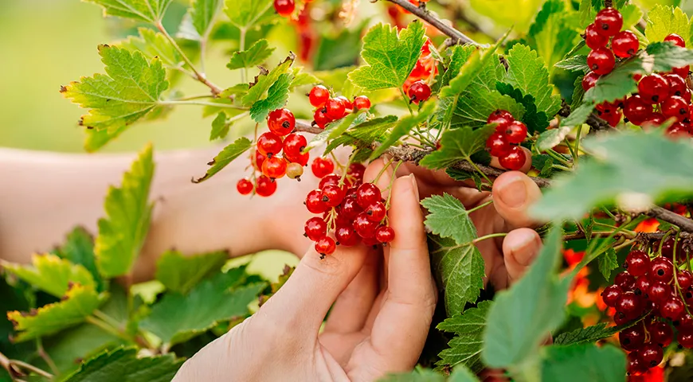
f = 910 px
The real-world distance between the bunch of berries hanging at <345, 209> and the green leaf at <527, 309> is approximately 170 millimetres.
The breadth of the bunch of berries hanging at <345, 209> is about 45 millimetres.
The bunch of berries hanging at <345, 209> has a depth from the camera of 465 millimetres.
